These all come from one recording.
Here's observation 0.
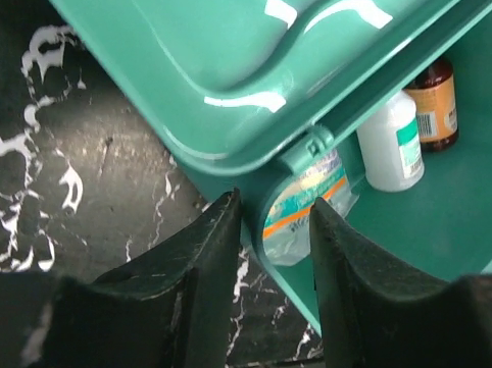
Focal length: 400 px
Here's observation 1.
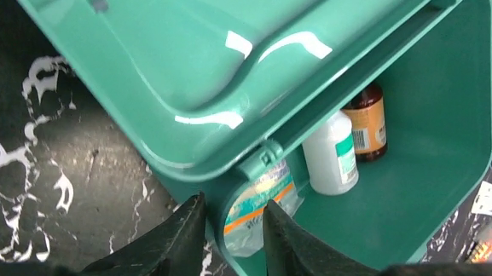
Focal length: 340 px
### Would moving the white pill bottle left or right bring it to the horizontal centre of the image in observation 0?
Left.

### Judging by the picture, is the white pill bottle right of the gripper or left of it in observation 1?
Right.

